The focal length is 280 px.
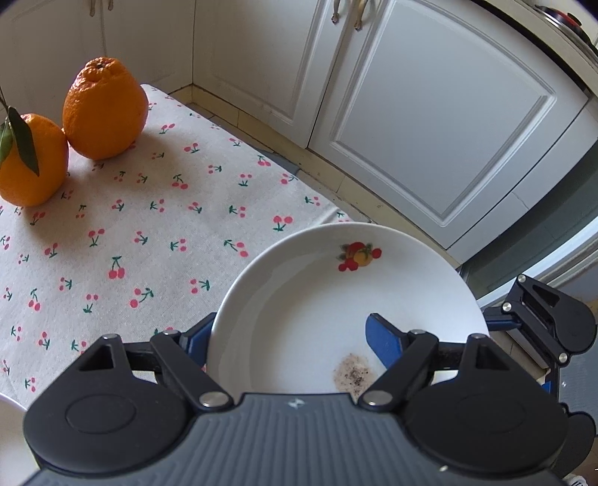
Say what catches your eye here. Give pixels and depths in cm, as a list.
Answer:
- white plate (318, 299): 16.5 cm
- cherry-print tablecloth (150, 224): 18.3 cm

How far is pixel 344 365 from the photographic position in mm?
154

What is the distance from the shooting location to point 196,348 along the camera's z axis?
107mm

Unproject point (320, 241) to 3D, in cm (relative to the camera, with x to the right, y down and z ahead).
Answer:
(1.4, -0.6, 16.5)

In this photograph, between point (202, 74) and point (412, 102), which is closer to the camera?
point (412, 102)

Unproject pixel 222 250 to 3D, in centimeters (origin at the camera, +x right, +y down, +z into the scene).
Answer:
(-5.0, 0.0, 18.6)

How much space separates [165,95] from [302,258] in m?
0.27

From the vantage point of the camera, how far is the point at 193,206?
0.20 metres

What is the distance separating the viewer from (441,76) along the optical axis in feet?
1.62

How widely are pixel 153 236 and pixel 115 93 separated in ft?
0.40

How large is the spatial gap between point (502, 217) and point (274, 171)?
28.06 inches

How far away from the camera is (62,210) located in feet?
0.55

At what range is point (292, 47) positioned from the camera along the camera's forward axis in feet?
2.15

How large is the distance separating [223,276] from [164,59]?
109.0cm

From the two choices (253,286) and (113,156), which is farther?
(113,156)

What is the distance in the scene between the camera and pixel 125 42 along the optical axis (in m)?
0.60

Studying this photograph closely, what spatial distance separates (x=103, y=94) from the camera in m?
0.15

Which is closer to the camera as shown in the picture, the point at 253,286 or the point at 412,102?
the point at 253,286
